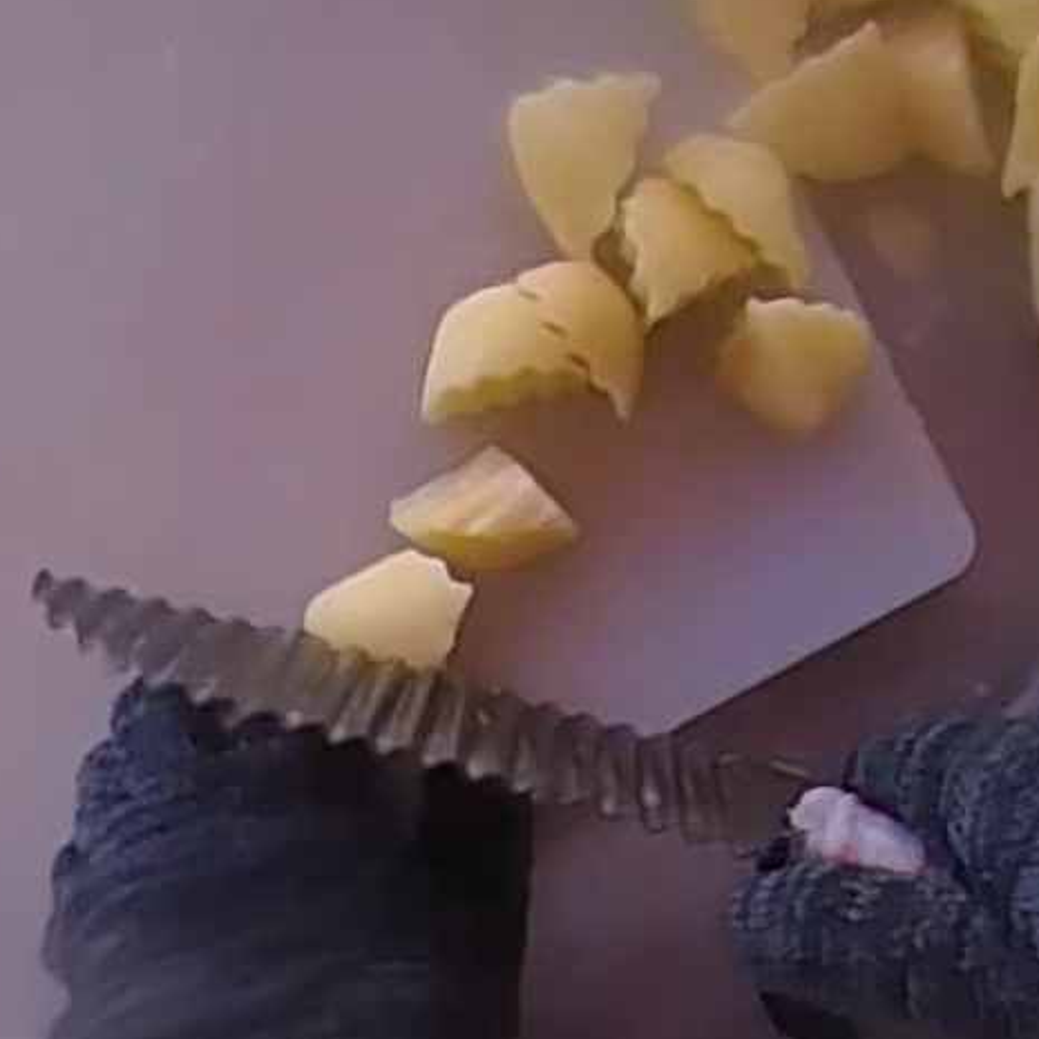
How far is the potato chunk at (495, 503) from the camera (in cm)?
34.7
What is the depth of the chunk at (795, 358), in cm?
34.6
